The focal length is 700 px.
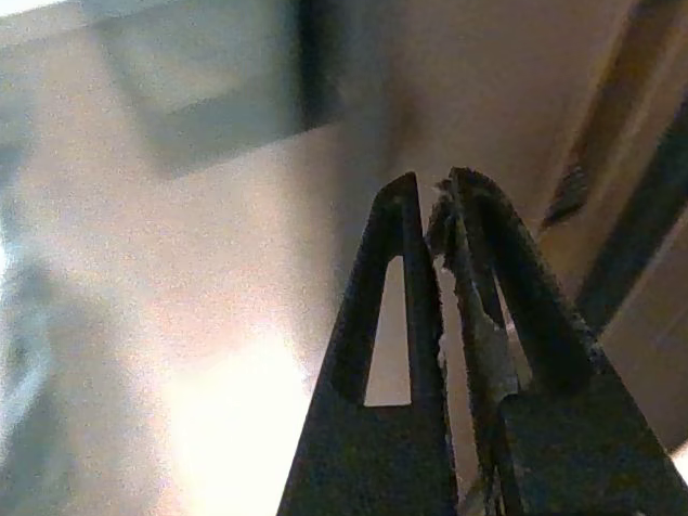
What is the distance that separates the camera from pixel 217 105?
5.235 ft

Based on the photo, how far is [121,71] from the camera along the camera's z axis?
1.634 m

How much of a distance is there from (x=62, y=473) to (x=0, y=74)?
94.0cm

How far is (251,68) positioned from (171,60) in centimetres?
19.4

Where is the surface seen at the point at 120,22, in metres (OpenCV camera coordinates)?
(-0.551, -0.585, 1.711)

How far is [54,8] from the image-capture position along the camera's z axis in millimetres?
1715

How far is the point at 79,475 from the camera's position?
1185 millimetres

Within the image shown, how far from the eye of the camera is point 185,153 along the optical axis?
152.0 centimetres

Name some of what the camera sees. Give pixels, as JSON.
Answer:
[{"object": "recessed slot handle", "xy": [623, 79]}]

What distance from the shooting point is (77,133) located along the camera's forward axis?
153.6 cm

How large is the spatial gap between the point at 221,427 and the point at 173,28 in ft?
3.299

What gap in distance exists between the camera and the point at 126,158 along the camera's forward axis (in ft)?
4.953

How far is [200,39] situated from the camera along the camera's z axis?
5.578ft

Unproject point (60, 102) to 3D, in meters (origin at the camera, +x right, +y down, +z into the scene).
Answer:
(-0.639, -0.353, 1.579)
